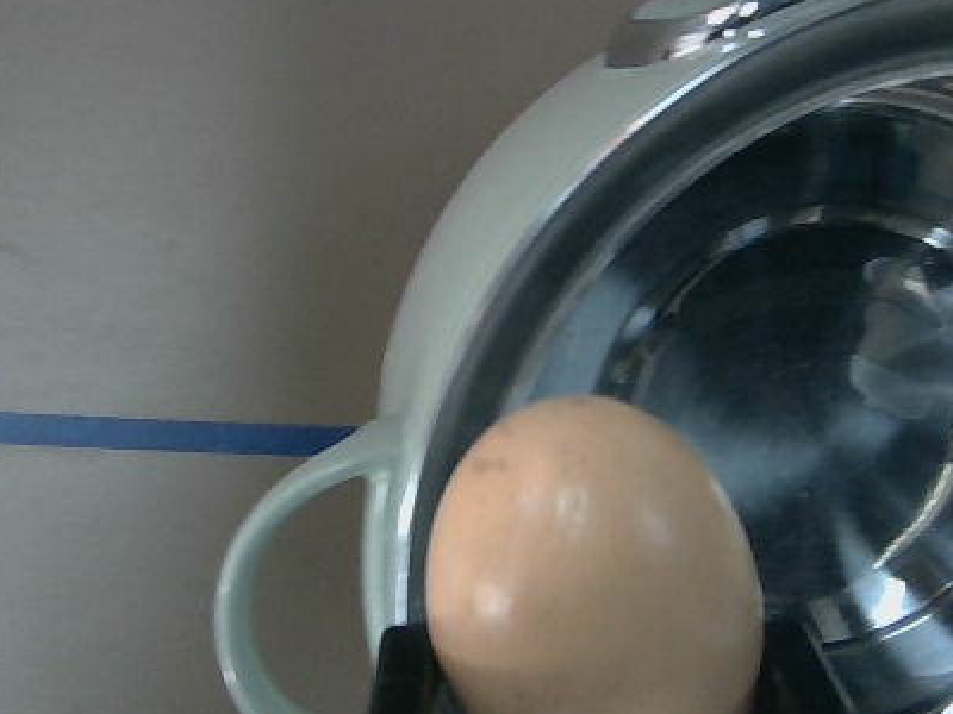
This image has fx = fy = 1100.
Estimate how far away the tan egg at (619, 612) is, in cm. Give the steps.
Real size ~ 4.3 cm
Endpoints: (427, 612), (761, 612)
Apparent size = 761 - 427 = 334 px
Depth = focal length * real size / apparent size = 1100 * 4.3 / 334 = 14.2 cm
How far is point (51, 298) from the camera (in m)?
0.332
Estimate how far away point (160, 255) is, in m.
0.333
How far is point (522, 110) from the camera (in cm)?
33.3
